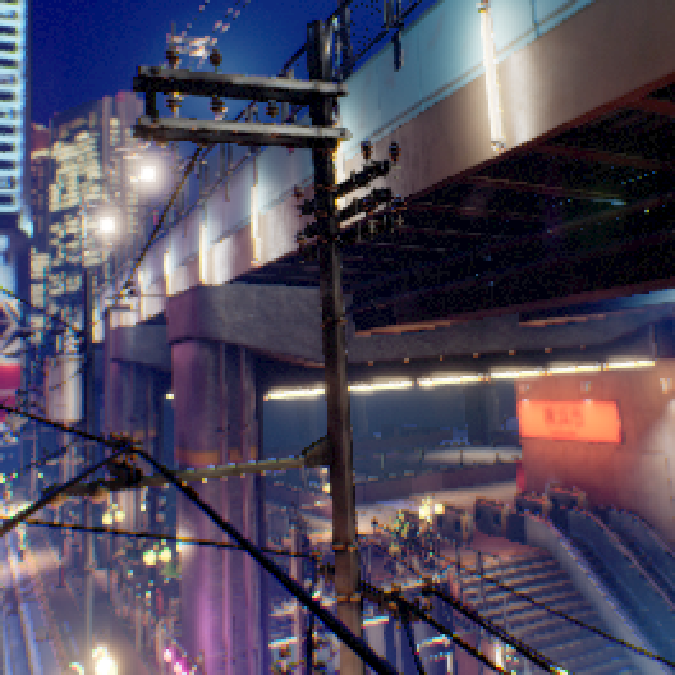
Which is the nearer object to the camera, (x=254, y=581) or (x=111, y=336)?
(x=254, y=581)

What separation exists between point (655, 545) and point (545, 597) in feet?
17.6

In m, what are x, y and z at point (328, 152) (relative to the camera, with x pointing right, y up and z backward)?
(-0.06, 1.68, -7.15)

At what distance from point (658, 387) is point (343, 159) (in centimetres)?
2029

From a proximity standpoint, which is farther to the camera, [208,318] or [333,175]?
[208,318]

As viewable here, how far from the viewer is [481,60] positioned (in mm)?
9941

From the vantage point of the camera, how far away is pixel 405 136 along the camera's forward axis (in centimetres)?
1207

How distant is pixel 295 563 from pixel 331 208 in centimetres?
1098

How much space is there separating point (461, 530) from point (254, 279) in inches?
567

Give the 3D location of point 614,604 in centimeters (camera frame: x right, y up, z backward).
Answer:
(890, -818, -2696)

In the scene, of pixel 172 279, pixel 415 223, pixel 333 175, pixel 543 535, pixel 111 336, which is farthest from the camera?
pixel 111 336

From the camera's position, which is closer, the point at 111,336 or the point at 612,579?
the point at 612,579

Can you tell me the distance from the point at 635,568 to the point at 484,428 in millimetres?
38382

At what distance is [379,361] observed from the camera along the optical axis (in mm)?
24578

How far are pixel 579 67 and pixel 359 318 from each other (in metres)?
14.5

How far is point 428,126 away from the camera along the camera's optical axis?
449 inches

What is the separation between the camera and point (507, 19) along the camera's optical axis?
9341mm

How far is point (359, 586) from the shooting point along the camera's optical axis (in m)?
7.10

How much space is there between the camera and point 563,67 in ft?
27.9

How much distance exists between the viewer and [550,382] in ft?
118

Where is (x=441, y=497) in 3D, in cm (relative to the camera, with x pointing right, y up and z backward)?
(544, -767, -4282)

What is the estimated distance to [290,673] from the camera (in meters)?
8.12

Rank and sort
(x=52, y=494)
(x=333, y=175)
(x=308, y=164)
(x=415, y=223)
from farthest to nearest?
1. (x=308, y=164)
2. (x=415, y=223)
3. (x=333, y=175)
4. (x=52, y=494)
